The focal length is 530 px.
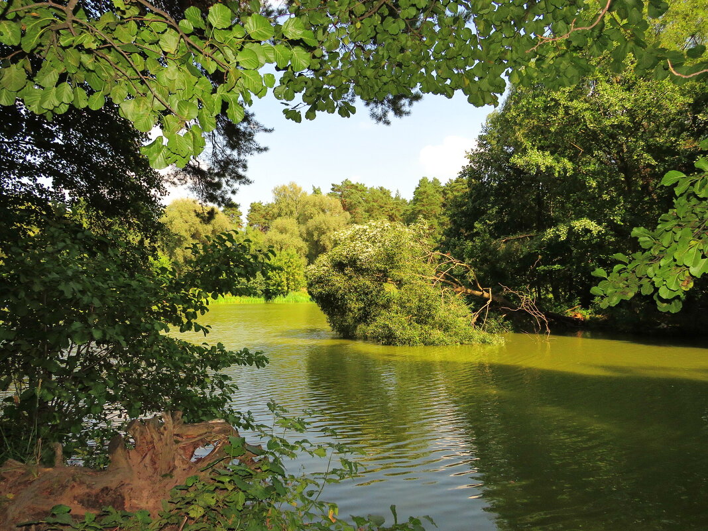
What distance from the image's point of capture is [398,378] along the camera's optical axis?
12422 mm

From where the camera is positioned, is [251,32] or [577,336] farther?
[577,336]

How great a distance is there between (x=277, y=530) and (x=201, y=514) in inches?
17.7

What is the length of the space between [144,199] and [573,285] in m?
22.8

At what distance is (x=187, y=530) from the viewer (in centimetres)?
267

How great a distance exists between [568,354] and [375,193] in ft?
201

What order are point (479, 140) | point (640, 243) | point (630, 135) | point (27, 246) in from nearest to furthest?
point (640, 243) → point (27, 246) → point (630, 135) → point (479, 140)

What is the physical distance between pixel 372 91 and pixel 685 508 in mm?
4931

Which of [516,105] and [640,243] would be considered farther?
[516,105]

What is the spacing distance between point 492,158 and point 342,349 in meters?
13.1

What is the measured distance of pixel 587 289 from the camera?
24.8 metres

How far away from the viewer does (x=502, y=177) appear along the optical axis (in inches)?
993

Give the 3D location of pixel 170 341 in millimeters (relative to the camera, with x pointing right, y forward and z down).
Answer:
(-1595, 4637, 663)

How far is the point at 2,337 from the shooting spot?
10.6 feet

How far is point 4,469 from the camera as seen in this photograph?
9.80ft

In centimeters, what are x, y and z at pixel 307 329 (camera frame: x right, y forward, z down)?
(-209, 2378, 287)

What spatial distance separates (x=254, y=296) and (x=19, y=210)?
159 inches

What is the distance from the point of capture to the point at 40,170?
760cm

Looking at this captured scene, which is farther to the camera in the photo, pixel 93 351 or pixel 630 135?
pixel 630 135

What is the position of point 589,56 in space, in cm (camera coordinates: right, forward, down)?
(748, 1695, -664)

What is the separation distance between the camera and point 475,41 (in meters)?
3.45

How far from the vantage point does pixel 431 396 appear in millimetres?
10453

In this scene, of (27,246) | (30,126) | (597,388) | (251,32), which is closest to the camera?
(251,32)
